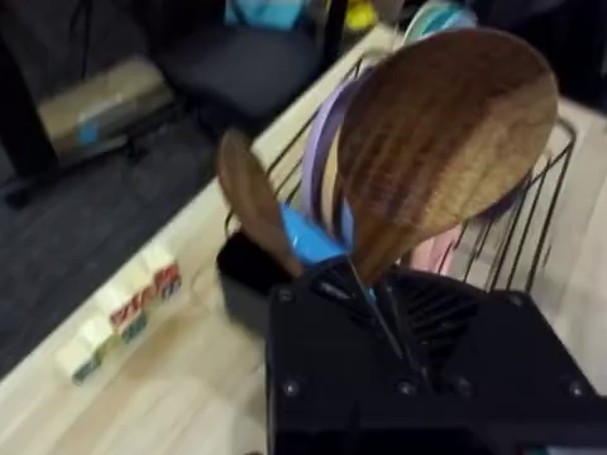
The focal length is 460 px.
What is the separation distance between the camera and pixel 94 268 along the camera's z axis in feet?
4.926

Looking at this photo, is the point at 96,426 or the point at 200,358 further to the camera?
the point at 200,358

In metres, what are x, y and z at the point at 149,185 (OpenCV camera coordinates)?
(-0.598, -0.165, 1.745)

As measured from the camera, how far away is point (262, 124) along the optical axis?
1.404 m

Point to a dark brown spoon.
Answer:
[447,140]

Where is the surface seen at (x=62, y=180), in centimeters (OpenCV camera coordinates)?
(-93.7, -18.5, 171.4)

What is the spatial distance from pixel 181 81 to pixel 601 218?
1204mm

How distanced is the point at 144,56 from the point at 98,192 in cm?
84.6

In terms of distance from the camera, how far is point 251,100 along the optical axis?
4.588ft

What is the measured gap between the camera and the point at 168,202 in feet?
5.588

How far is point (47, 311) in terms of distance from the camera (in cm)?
138.9

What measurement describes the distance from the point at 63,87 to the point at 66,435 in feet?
6.586

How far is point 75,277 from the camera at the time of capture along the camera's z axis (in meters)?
1.471

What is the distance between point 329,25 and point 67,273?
1246 millimetres

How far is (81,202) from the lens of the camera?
5.453 feet

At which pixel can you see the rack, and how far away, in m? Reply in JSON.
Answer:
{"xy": [516, 228], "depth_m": 0.648}

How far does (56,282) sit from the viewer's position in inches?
57.22

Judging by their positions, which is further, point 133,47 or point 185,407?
point 133,47

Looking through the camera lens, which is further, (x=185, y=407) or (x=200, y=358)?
(x=200, y=358)
